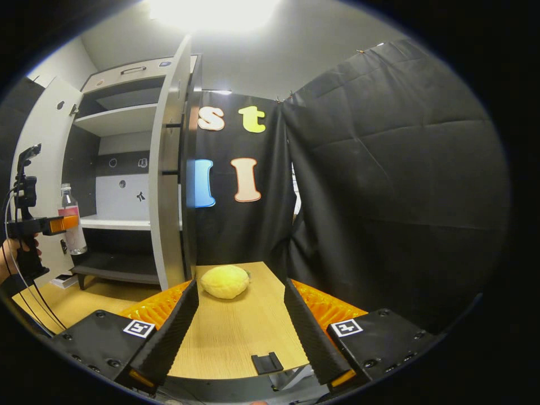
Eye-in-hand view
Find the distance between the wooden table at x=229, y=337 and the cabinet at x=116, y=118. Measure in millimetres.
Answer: Somewhere around 932 mm.
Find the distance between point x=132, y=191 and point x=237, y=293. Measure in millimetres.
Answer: Somewhere around 640 mm.
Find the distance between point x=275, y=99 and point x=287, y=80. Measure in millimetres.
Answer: Somewhere around 558 mm.
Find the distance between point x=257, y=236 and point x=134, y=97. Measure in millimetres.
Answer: Somewhere around 1072 mm.
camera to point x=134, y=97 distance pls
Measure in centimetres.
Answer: That's 48.5 cm.
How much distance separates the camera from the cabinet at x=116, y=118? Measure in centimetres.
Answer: Depth: 40.2 cm.
